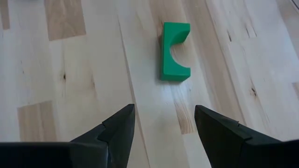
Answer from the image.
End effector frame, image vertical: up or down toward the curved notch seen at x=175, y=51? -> up
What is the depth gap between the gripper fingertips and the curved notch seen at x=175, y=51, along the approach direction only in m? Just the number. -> 0.097
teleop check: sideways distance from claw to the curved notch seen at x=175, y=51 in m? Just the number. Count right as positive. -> 0.018
